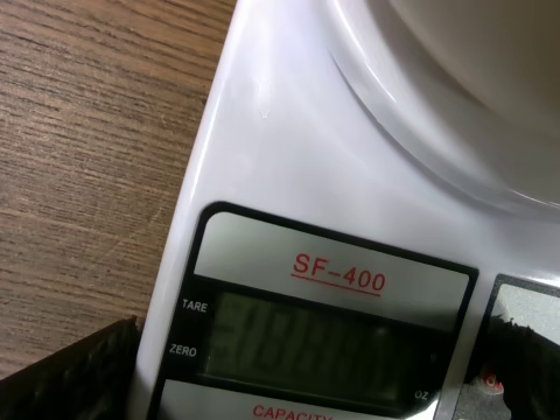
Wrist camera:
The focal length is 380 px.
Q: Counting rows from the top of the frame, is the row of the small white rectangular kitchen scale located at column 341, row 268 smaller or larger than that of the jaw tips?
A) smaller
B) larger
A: A
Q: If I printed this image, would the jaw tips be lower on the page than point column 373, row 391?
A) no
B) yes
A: A
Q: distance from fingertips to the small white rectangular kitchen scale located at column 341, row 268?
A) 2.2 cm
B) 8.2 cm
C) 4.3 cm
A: A
